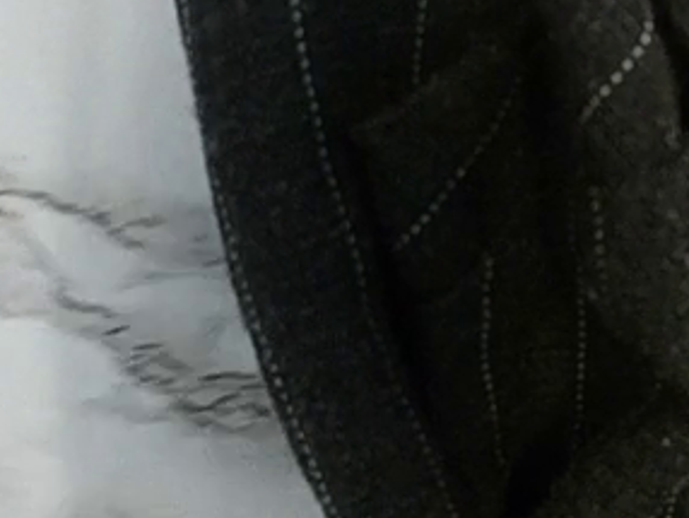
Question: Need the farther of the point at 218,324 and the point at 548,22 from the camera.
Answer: The point at 218,324

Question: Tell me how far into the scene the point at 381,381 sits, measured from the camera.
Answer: Around 0.068 m

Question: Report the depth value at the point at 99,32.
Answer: Around 0.101 m

